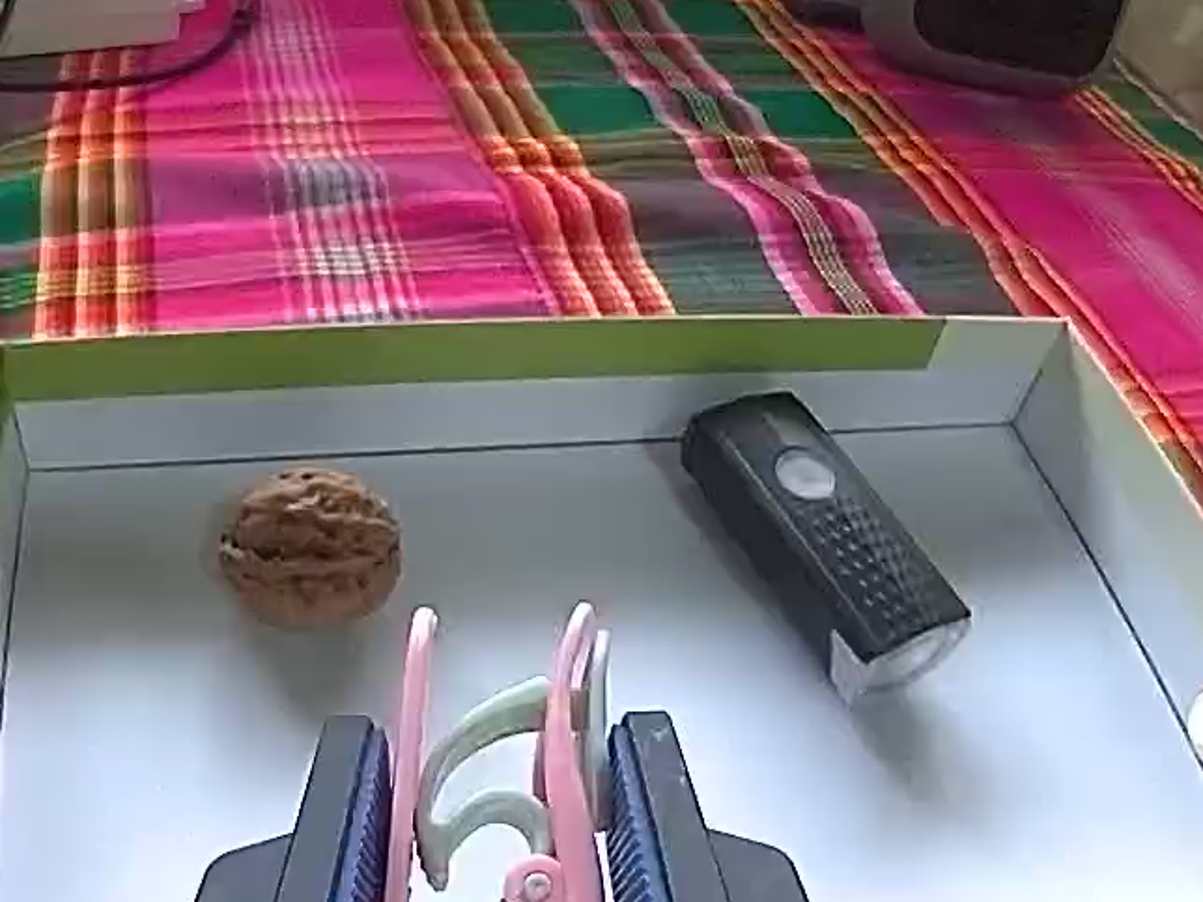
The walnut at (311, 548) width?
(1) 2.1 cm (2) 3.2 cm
2
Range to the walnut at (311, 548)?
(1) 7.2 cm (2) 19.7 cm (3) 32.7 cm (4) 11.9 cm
2
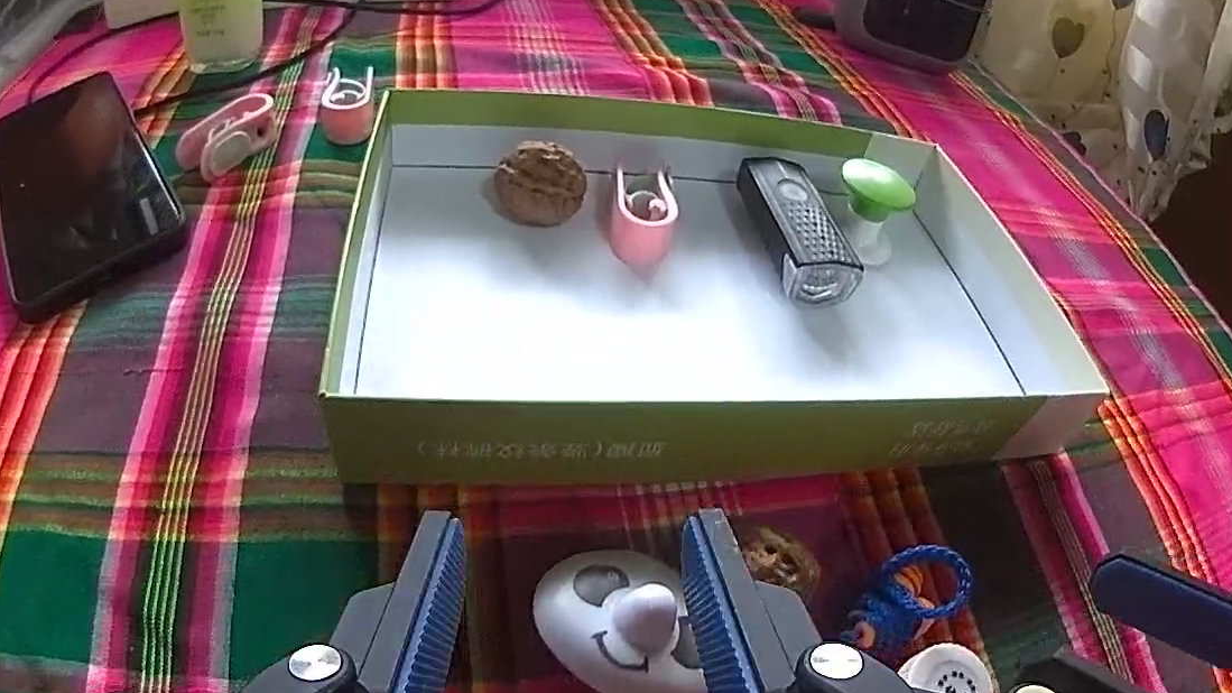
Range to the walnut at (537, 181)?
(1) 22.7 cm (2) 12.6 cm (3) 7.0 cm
1
